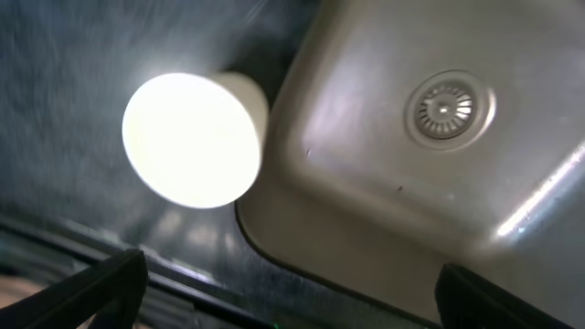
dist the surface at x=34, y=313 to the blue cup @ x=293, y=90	Not in this picture.
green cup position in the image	No green cup in this image.
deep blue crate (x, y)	Not in view.
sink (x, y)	x=384, y=210
